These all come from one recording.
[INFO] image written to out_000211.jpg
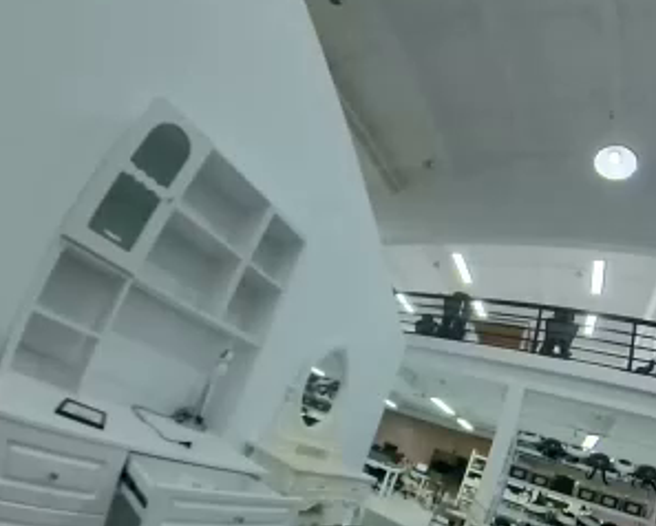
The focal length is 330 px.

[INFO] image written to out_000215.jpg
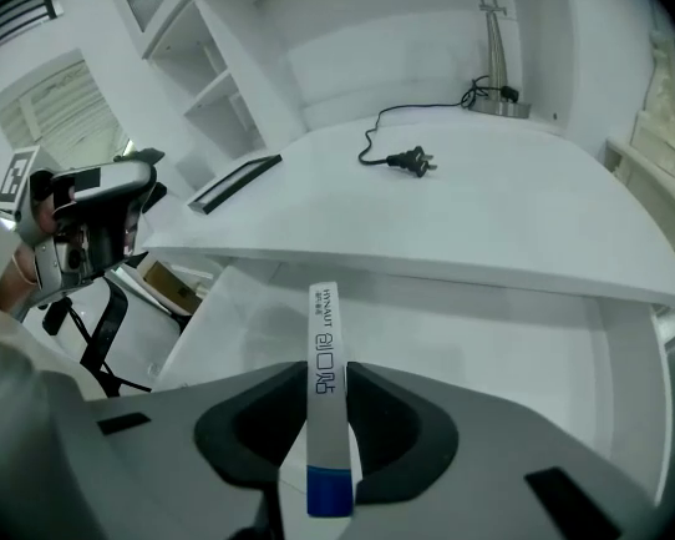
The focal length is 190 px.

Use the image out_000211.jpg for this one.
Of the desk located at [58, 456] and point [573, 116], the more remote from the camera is point [573, 116].
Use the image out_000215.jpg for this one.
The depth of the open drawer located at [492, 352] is 0.16 m.
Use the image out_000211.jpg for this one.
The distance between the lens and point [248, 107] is 1.85 m.
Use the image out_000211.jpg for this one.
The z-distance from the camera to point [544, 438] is 3.40 m.
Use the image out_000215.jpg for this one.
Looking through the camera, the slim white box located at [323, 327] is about 0.12 m away.
